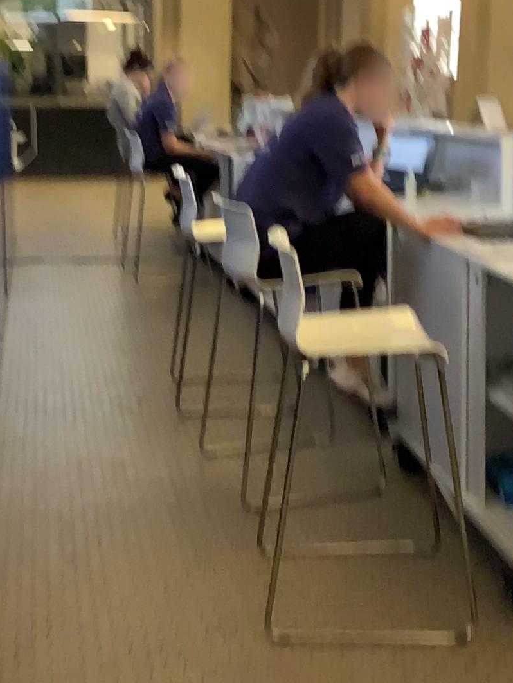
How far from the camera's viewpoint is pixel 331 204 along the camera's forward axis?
3.32 meters

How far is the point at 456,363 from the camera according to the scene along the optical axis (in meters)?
3.29

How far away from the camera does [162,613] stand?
9.22 feet

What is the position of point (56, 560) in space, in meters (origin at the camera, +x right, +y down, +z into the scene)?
(-0.59, 0.64, 3.09)

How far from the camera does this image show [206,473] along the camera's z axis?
3.77m

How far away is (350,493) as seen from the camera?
3.62 meters

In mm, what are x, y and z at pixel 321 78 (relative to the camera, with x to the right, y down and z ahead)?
(216, -867, 3353)

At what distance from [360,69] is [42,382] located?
7.03 ft

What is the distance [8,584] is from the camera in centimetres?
294

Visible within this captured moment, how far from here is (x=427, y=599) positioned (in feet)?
9.52

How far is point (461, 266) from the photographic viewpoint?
10.4ft

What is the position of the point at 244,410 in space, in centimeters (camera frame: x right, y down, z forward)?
(-5, 29, 442)

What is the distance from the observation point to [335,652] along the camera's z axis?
2647 millimetres
